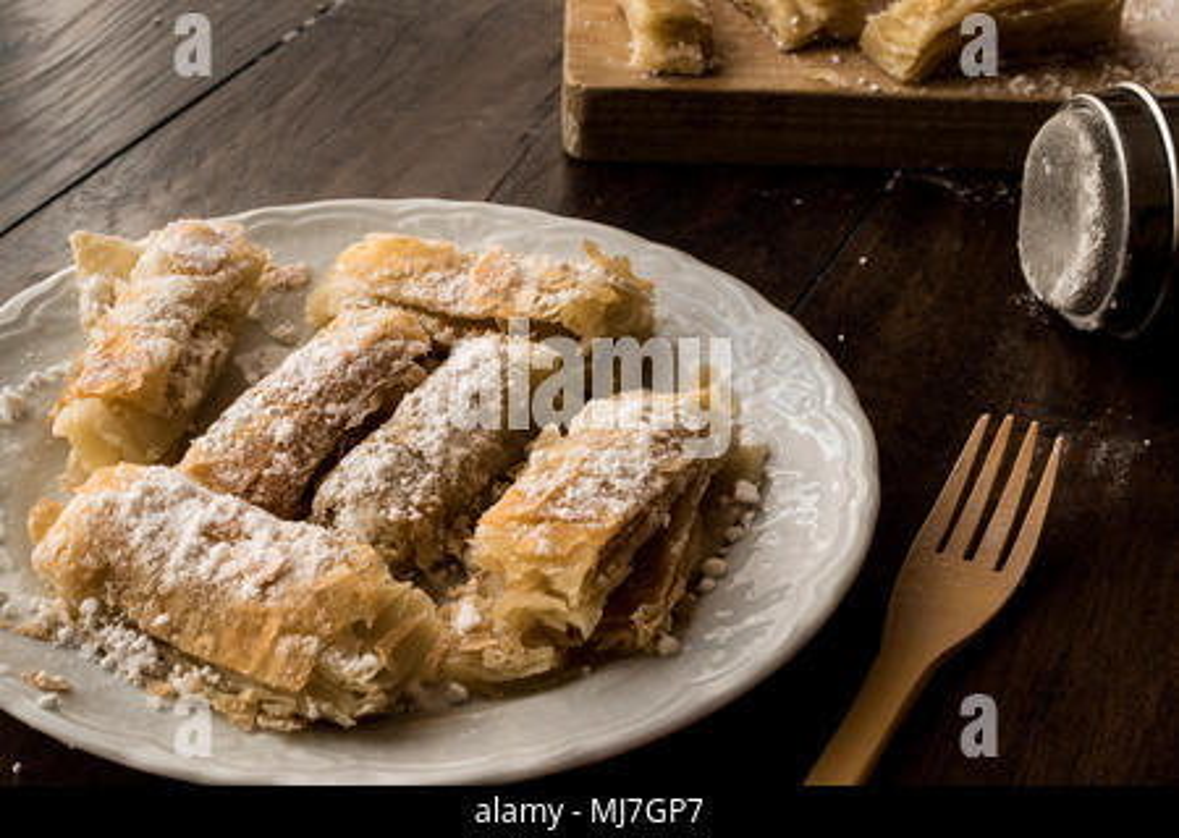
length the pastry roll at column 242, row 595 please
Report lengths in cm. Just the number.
9.9

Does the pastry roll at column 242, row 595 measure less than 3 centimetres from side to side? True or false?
false

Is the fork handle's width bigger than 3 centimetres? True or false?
false

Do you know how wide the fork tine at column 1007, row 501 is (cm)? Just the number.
0.5

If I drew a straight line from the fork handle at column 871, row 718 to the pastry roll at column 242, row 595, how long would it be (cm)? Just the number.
16.0

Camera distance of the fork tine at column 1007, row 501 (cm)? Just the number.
60.9

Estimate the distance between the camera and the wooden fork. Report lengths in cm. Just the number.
58.3

